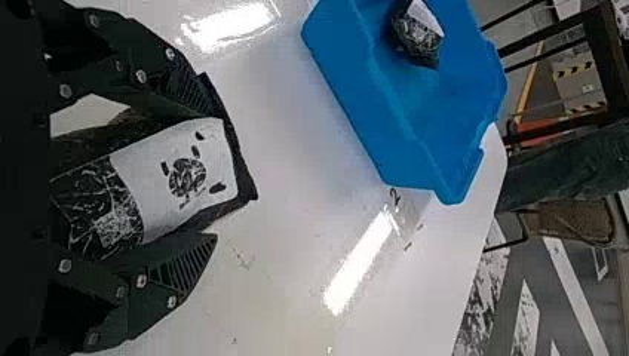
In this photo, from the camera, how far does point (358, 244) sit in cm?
30.2

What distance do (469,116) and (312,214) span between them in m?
0.28

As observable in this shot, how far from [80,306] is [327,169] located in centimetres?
21.4

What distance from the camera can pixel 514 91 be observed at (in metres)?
4.01

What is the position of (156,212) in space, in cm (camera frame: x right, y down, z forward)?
(-7.8, 1.7, 15.3)

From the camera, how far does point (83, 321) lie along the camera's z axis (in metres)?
0.10

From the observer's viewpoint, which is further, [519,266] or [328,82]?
[519,266]

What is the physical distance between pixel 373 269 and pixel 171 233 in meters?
0.20

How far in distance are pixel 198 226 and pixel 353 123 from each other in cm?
19.5

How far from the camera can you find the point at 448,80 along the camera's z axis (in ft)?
1.68

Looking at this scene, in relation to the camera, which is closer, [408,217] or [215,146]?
[215,146]

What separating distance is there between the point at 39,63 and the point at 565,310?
14.751 feet

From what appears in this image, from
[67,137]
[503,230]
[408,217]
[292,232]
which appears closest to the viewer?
[67,137]

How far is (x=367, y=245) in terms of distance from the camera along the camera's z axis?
31.0 cm

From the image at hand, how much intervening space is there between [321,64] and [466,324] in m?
2.11

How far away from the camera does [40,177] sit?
89mm

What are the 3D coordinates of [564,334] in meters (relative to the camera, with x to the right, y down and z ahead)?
(2.427, 1.569, 3.167)

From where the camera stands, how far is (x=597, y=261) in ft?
16.53

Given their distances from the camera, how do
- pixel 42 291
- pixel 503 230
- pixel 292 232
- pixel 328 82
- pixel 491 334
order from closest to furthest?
pixel 42 291 → pixel 292 232 → pixel 328 82 → pixel 491 334 → pixel 503 230

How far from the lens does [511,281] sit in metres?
2.54

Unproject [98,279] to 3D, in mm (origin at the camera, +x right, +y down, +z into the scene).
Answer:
(-70, 33, 101)

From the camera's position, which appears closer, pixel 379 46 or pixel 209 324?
pixel 209 324

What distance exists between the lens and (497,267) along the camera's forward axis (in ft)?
7.92
